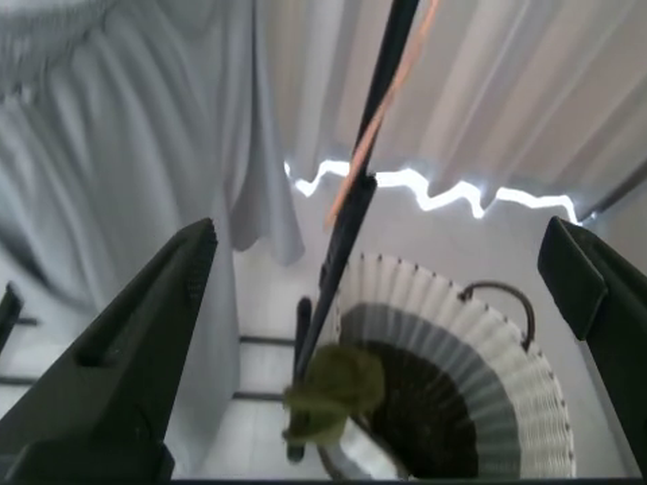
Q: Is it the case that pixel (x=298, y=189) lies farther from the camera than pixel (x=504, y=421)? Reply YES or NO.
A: YES
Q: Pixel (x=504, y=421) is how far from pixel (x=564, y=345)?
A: 0.56 m
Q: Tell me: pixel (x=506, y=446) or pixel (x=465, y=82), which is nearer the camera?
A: pixel (x=506, y=446)
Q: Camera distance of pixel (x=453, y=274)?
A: 1.33 m
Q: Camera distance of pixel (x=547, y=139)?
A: 1.28 m
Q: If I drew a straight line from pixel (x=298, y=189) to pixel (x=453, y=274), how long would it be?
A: 0.56 m
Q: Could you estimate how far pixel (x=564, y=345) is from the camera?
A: 1.24 m
